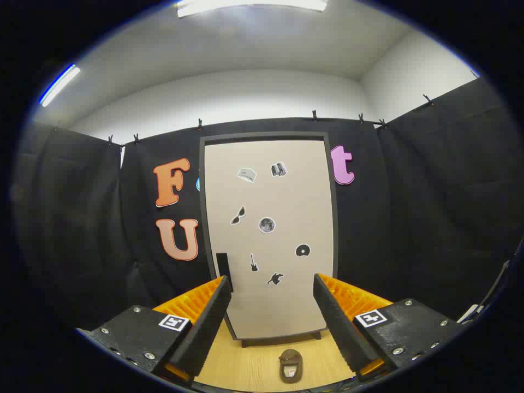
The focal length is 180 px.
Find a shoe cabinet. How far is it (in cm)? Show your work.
Position in the image: (269, 234)
Opposite edges: (209, 240), (334, 229)
Size in pixels = sqrt((334 - 209)^2 + (240 - 229)^2) = 125 px
Physical size ≈ 34.5 cm
Depth = focal length * physical size / size in pixels = 180 * 34.5 / 125 = 49.7 cm
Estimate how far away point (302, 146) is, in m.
0.481
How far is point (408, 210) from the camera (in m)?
0.851
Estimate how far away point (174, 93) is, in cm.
112.7
